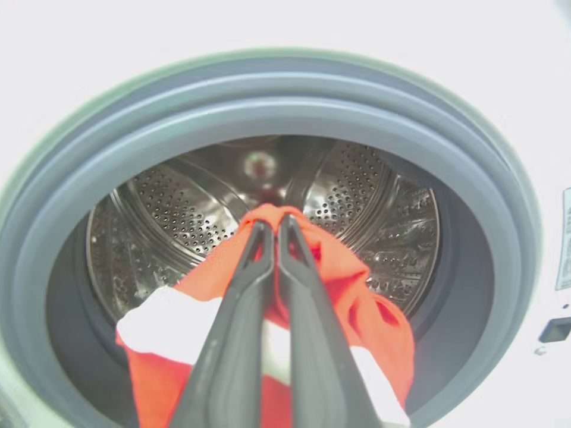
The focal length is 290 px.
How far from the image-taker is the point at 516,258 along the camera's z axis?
178 mm

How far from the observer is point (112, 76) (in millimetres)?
121

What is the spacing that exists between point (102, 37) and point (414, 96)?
13.6 cm

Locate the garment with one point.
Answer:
(355, 285)

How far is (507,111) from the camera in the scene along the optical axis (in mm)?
139

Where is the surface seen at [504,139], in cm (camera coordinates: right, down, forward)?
(11.1, -3.8, 14.6)

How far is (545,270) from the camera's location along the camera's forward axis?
0.19 m

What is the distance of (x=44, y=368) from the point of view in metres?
0.19

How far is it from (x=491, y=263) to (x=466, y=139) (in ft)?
0.30

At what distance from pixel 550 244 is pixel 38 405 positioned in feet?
1.22

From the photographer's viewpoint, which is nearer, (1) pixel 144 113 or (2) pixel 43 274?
(1) pixel 144 113

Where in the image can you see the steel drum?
(176, 208)

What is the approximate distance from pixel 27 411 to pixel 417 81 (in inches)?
13.46

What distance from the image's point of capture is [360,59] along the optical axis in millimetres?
125

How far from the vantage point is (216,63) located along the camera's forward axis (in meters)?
0.12

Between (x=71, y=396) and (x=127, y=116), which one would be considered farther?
(x=71, y=396)

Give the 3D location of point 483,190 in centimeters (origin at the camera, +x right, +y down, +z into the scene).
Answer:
(10.5, -1.2, 15.5)

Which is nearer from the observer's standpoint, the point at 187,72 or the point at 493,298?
the point at 187,72

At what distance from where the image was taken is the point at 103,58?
0.12m
